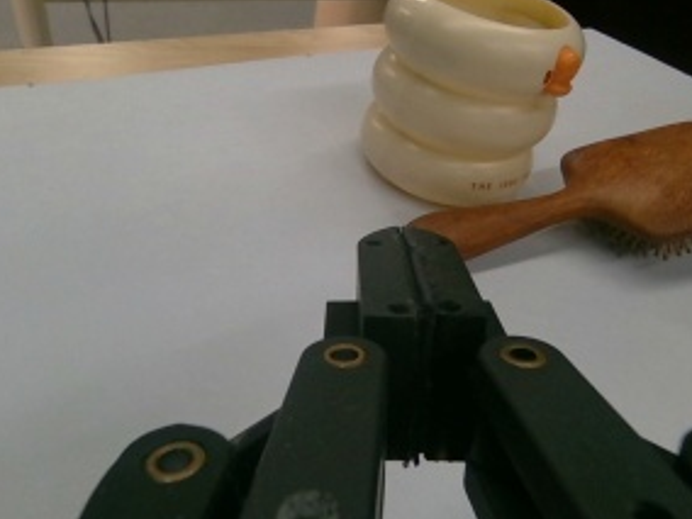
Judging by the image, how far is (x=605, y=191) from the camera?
27.9 centimetres

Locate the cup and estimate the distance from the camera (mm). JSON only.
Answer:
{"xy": [469, 88], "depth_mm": 252}

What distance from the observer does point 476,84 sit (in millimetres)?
248

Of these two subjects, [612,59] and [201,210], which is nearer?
[201,210]

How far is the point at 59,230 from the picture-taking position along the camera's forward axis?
0.239 meters

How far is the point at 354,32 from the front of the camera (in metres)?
0.530

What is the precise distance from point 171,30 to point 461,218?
1.474 m

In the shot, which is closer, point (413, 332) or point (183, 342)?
point (413, 332)

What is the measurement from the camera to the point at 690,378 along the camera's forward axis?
0.775ft

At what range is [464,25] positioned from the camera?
0.240 metres

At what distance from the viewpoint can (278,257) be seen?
0.818 feet

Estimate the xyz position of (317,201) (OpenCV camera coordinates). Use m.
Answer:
(-0.015, -0.032, 0.287)

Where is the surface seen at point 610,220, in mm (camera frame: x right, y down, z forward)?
(139, -20, 278)

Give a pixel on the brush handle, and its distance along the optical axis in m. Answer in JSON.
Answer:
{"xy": [493, 218], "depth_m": 0.264}

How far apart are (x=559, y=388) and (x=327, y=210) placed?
0.223 meters

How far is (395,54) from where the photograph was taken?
27.2cm

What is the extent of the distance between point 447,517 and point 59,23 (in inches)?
61.87

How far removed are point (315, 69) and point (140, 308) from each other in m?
0.265

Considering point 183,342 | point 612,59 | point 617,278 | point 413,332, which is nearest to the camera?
point 413,332
